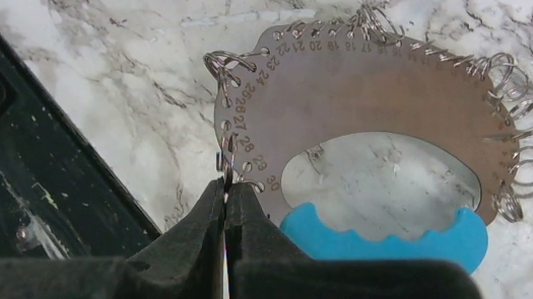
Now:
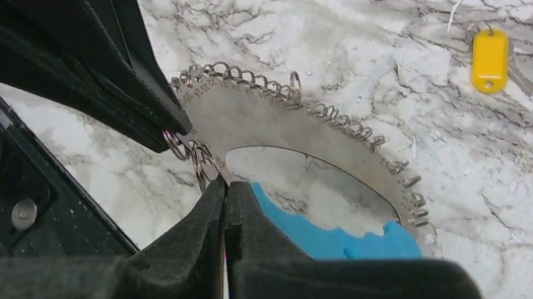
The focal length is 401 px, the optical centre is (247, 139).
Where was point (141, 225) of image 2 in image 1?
[119, 147]
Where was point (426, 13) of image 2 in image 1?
out of view
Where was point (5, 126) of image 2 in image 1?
out of view
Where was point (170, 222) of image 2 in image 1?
[153, 147]
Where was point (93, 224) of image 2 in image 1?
[60, 137]
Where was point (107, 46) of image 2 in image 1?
moved
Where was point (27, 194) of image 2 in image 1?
out of view
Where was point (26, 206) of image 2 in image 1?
out of view
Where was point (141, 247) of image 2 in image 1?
[117, 173]
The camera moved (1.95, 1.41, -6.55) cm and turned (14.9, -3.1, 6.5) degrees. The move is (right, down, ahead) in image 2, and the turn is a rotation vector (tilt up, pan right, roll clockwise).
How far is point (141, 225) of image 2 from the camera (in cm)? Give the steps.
In image 1: (119, 147)
Lens distortion: small
Corrected for the turn = (119, 147) rotated by (-14.9, 3.1, -6.5) degrees = (145, 267)
Disparity in y = 267 - 225 = 42 px
Pixels from centre = 267 - 139 = 128 px
Depth = (focal length × move down - pixels from centre × move ahead) / disparity = (401 × 1.41 - 128 × (-6.55)) / 42 = (565.41 - (-838.4)) / 42 = 1403.81 / 42 = 33.4 cm
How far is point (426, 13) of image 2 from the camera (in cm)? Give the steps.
In image 1: out of view, so can't triangulate
Estimated depth ≈ 31.0 cm
